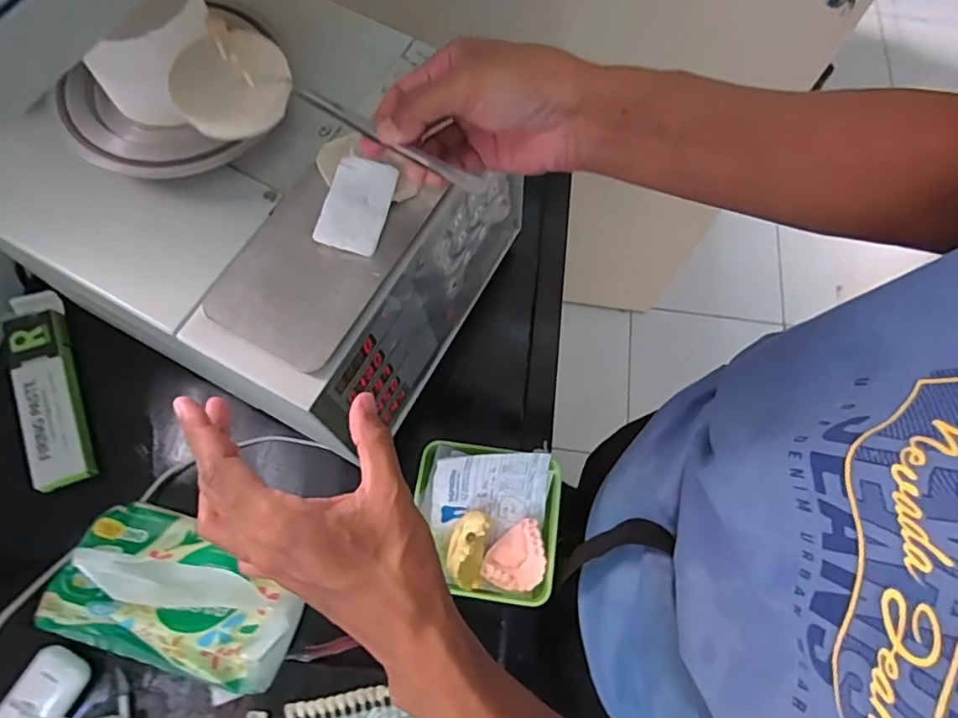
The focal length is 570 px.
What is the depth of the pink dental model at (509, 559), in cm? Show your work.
Opposite edges: (525, 518), (525, 592)
Physical span: about 6.9 cm
Apparent span = 592 - 518 = 74 px
Distance = focal length * physical span / apparent span = 570 * 6.9 / 74 = 53.1 cm
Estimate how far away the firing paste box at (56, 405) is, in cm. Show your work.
Opposite edges: (25, 295), (65, 487)
Physical span: about 20.2 cm
Apparent span = sqrt((65 - 25)^2 + (487 - 295)^2) = 196 px
Distance = focal length * physical span / apparent span = 570 * 20.2 / 196 = 58.7 cm
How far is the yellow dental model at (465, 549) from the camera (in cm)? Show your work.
Opposite edges: (475, 510), (462, 588)
Physical span: about 7.3 cm
Apparent span = sqrt((475 - 462)^2 + (588 - 510)^2) = 79 px
Distance = focal length * physical span / apparent span = 570 * 7.3 / 79 = 52.7 cm
